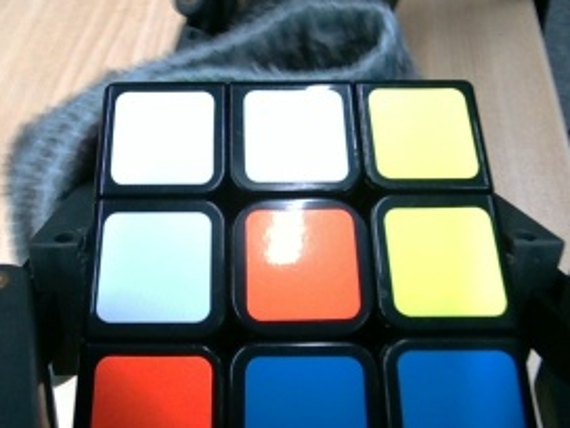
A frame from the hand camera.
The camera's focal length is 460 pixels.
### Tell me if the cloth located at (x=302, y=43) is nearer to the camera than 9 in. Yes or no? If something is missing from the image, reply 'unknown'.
yes

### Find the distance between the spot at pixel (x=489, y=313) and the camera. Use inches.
2.8 in

